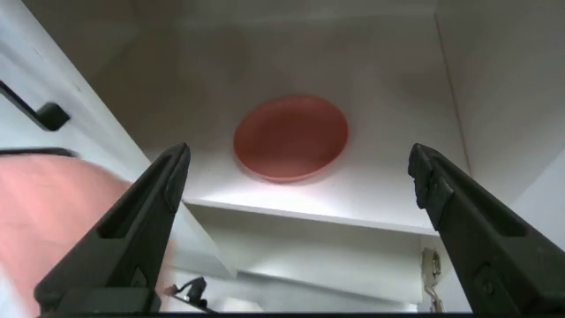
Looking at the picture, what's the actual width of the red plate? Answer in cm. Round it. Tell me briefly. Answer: Best guess: 15 centimeters.
